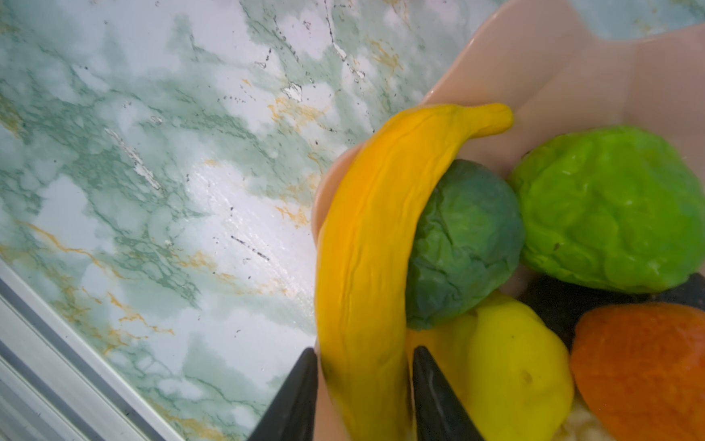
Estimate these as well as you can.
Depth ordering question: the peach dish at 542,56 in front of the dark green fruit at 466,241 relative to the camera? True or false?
False
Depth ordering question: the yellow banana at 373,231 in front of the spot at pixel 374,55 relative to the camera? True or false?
True
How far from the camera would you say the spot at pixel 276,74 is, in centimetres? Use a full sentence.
The distance between the lens and the spot at pixel 276,74 is 16.0 centimetres.
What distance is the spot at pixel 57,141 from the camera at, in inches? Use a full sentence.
The distance between the lens and the spot at pixel 57,141 is 6.7 inches.
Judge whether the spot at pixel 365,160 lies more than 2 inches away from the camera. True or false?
True
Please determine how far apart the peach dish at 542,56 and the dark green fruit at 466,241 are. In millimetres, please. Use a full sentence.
Measured point to point, the peach dish at 542,56 and the dark green fruit at 466,241 are 87 millimetres apart.
